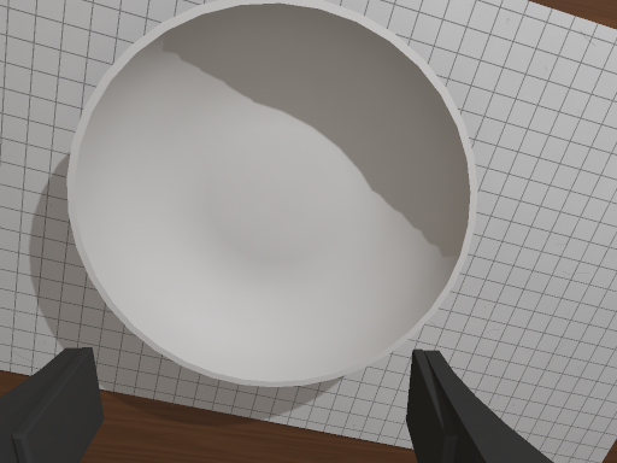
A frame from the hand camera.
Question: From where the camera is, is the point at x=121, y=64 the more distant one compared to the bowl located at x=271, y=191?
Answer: no

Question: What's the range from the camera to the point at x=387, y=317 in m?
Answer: Looks like 0.218 m.

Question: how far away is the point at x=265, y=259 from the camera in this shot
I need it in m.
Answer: Around 0.230 m.

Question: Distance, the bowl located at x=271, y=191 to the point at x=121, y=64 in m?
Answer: Approximately 0.082 m.

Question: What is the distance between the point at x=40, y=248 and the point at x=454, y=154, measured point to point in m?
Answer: Straight line: 0.198 m.

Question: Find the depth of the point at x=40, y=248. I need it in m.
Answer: 0.228 m or so.

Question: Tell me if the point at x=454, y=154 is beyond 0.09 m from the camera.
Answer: yes

